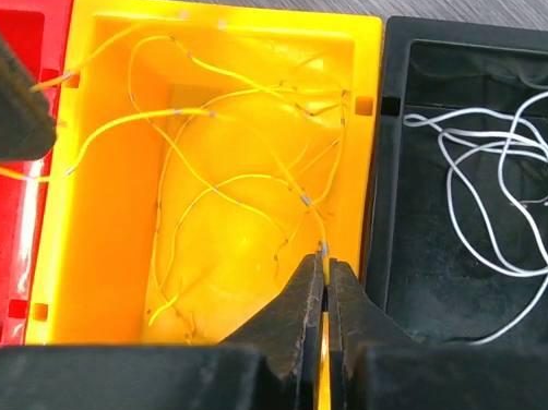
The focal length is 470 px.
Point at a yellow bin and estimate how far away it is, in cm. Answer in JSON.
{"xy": [217, 105], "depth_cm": 25.1}
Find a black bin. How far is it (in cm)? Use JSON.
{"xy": [459, 64], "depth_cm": 18.8}
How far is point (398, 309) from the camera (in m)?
0.243
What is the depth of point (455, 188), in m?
0.244
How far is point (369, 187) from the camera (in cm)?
17.4
